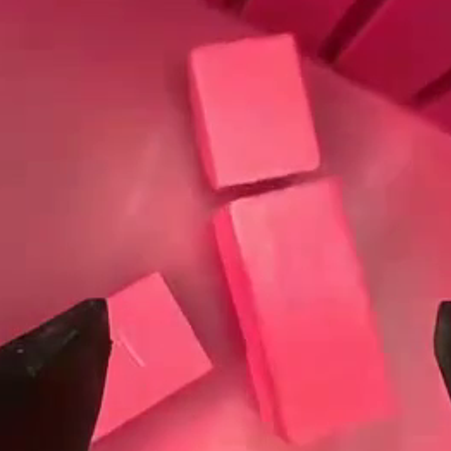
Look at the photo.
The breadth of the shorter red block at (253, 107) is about 1.3 inches.
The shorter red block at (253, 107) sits 6.1 inches from the camera.
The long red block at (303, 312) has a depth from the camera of 5.8 inches.
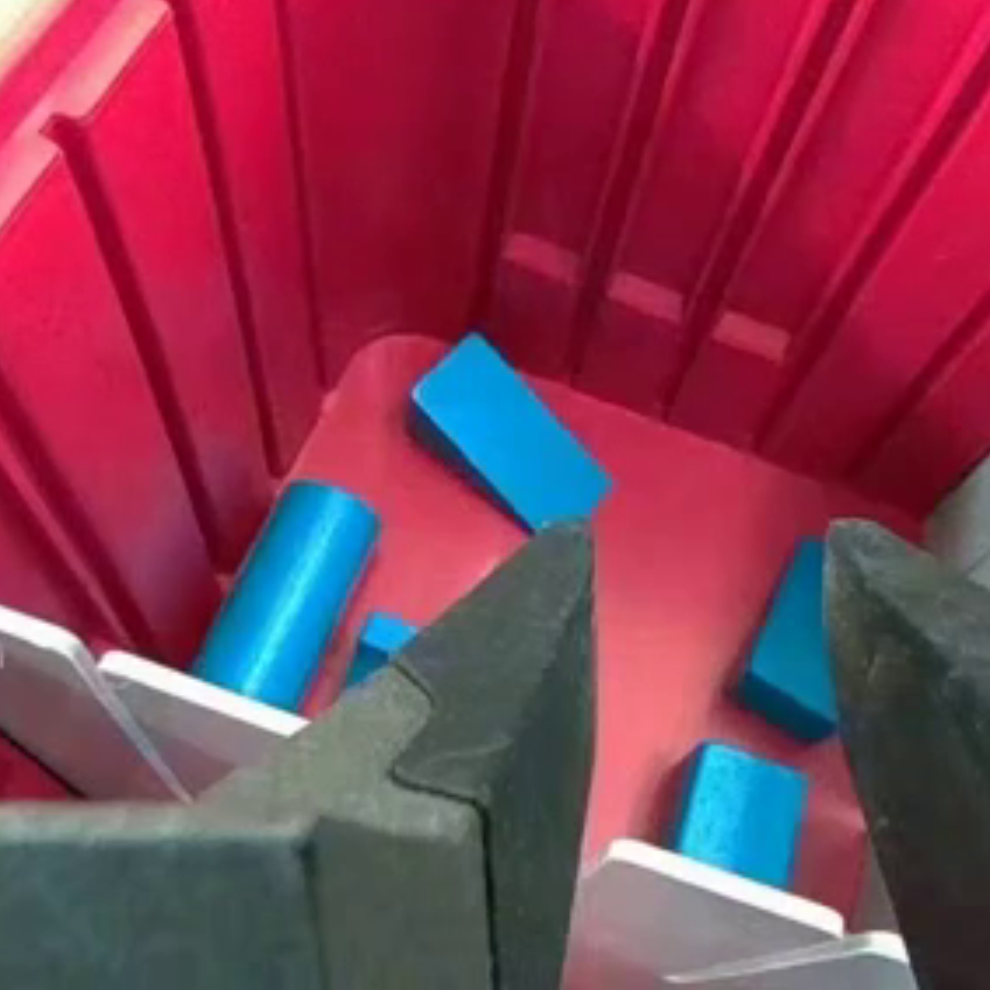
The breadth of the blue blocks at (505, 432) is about 1.3 inches.
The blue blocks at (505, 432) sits 13.8 inches from the camera.
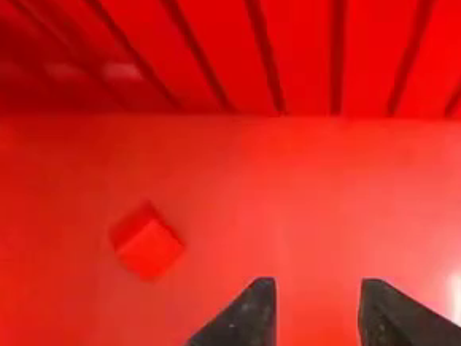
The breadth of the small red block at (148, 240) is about 1.6 inches.
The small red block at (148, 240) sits 11.9 inches from the camera.
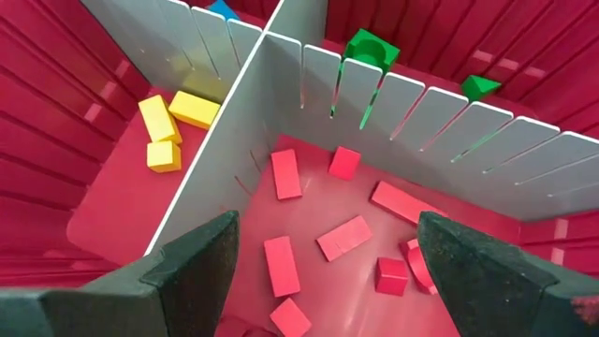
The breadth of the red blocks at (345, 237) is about 1.2 inches.
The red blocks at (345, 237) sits 14.0 inches from the camera.
